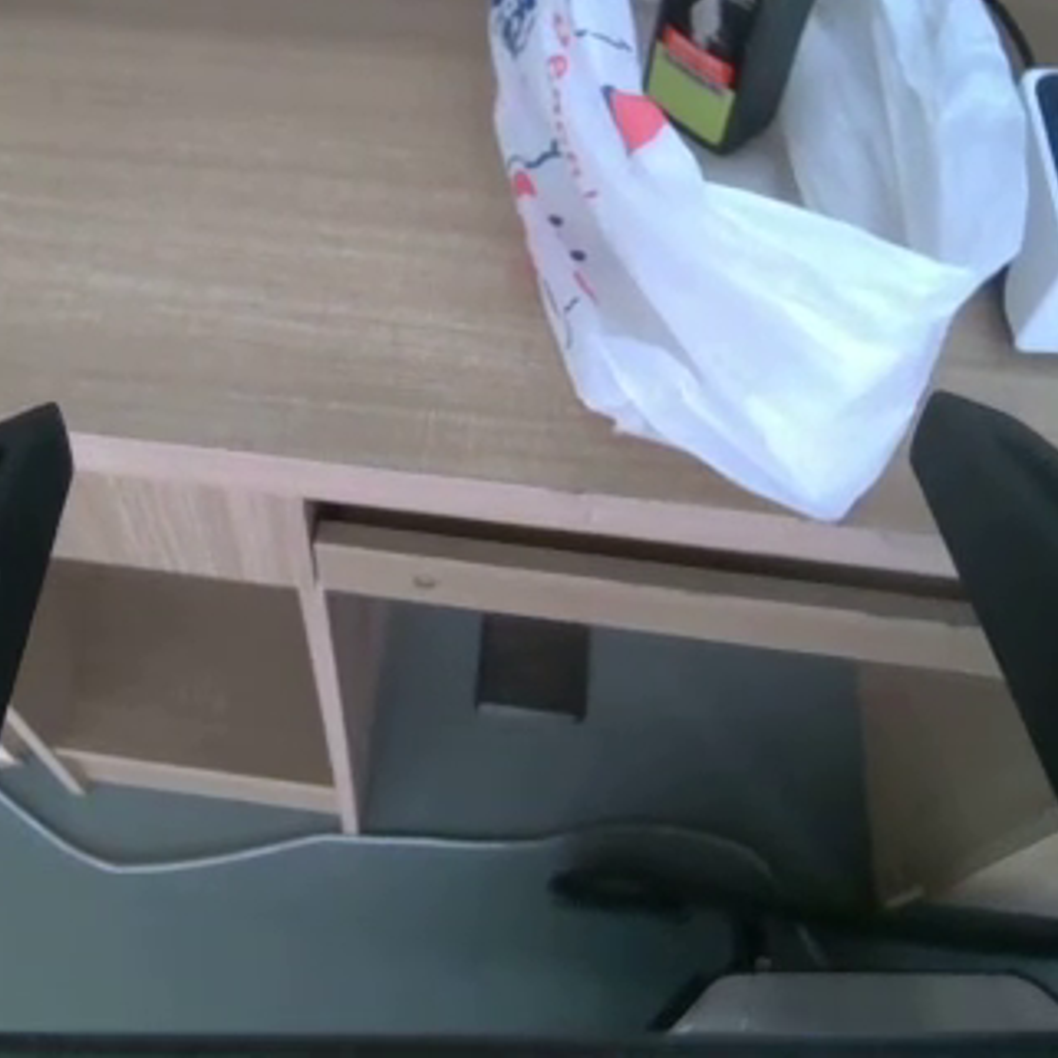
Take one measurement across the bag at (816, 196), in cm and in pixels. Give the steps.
Physical size ≈ 19.7 cm
Opposite edges: (515, 196), (1026, 196)
Size in pixels = 1026 − 515 = 511 px
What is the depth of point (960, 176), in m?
0.406
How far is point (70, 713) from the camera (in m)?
0.976
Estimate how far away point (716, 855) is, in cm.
104.6
